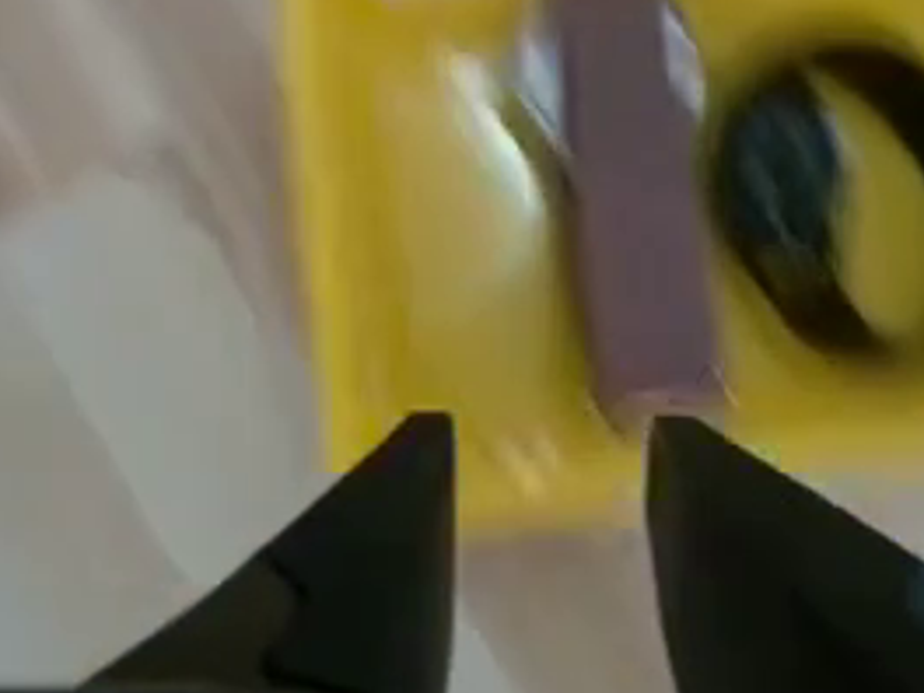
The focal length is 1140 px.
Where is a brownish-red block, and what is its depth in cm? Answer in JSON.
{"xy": [628, 190], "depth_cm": 21.7}
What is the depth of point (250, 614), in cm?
6.6
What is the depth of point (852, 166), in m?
0.238
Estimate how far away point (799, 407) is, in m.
0.224
